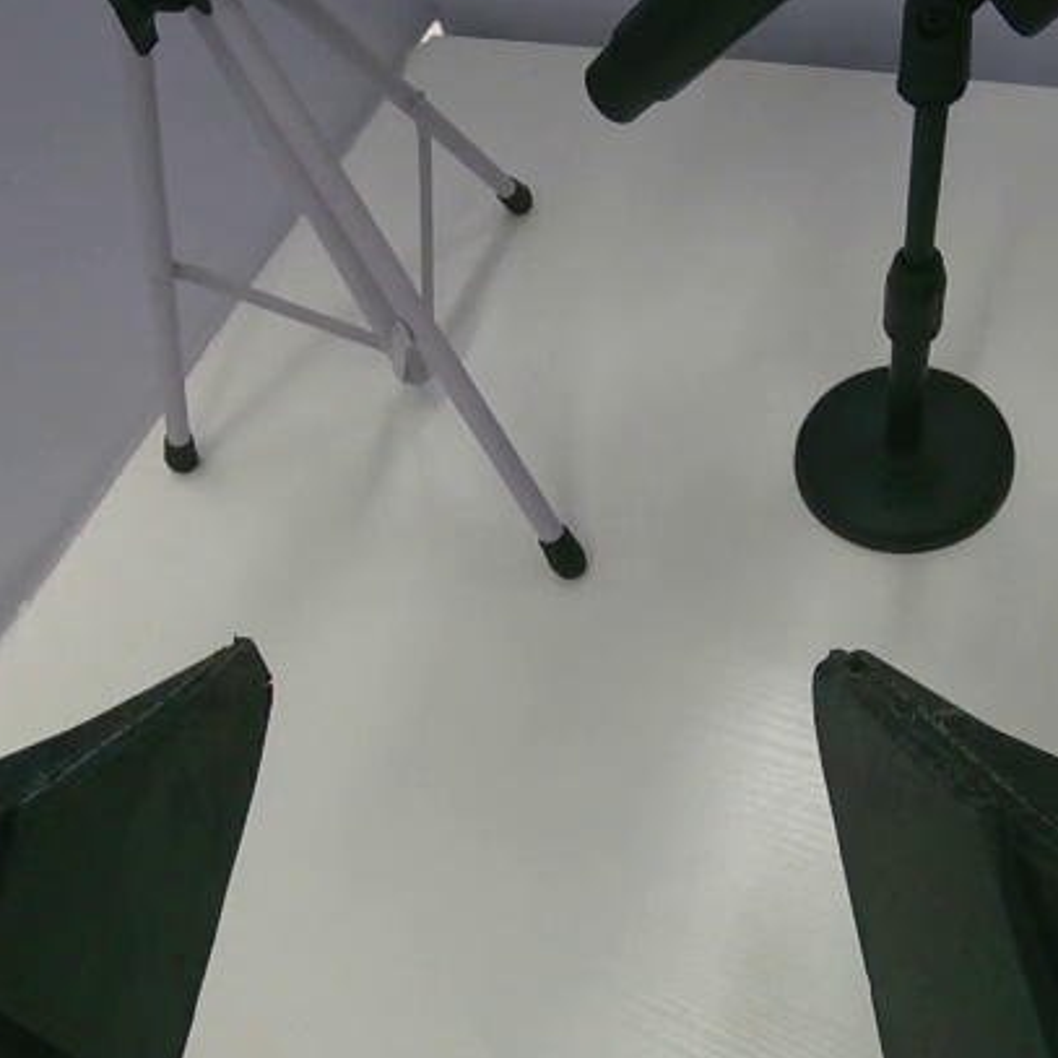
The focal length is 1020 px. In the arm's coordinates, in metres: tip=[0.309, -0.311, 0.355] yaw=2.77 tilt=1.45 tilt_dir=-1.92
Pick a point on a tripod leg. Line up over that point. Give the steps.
Tripod leg: at (139, 68)
Spot straight below the gripper: (755, 1017)
Gap right in the image ≈ -0.196 m
Gap up in the image ≈ 0.326 m
Image right, in the arm's axes = (cos(yaw), sin(yaw)) = (cos(2.77), sin(2.77)) = (-0.932, 0.363)
Image up, in the arm's axes = (-sin(yaw), cos(yaw)) = (-0.363, -0.932)
Move = gap right × image right + gap up × image up = -0.196 × (-0.932, 0.363) + 0.326 × (-0.363, -0.932) = (0.064, -0.375) m
New position = tip + move = (0.309, -0.311) + (0.064, -0.375) = (0.373, -0.686) m
Distance to move = √(0.064² + (-0.375)²) = 0.380 m
Lined up before the move (within 0.02 m)? 0.380 ≥ 0.02, so no
